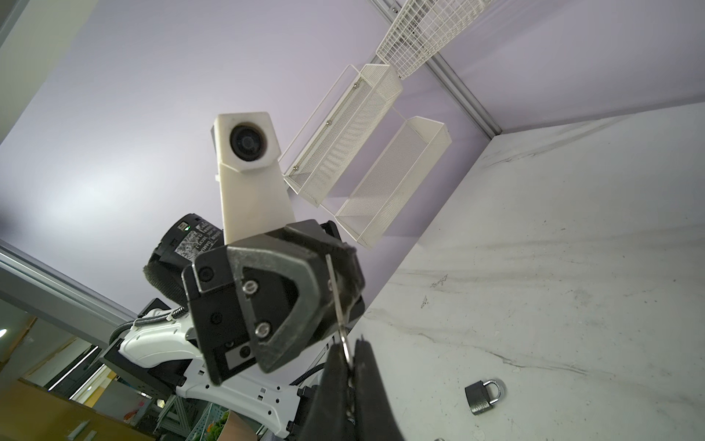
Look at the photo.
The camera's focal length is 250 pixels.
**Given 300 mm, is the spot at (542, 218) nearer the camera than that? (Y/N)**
N.

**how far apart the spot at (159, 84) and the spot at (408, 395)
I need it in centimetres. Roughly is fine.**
82

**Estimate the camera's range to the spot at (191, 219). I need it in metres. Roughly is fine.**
0.22

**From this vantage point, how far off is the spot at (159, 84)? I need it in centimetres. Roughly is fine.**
58

